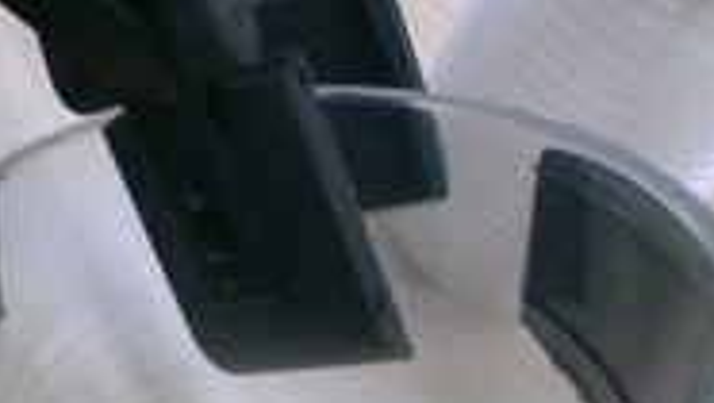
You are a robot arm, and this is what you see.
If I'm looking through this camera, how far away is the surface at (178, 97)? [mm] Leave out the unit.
83
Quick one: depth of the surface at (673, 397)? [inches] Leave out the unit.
4
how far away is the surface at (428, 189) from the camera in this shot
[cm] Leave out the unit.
12
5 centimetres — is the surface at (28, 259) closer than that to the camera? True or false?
False.
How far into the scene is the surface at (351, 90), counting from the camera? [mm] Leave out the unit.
118
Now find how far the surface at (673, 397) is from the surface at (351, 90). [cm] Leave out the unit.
5
